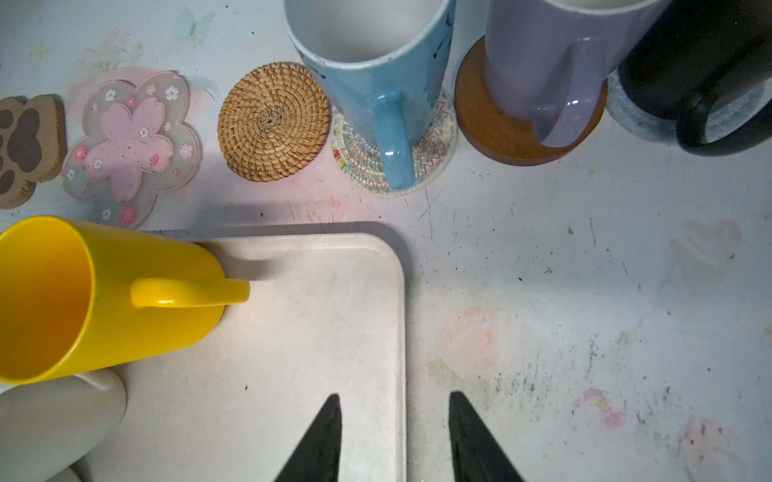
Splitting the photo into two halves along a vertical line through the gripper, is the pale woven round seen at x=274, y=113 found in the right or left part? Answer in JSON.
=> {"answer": "left"}
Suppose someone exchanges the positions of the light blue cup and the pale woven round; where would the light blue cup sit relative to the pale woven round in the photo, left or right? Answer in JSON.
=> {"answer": "left"}
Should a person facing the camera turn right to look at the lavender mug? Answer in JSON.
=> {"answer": "no"}
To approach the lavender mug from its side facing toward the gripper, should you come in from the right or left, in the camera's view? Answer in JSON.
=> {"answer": "left"}
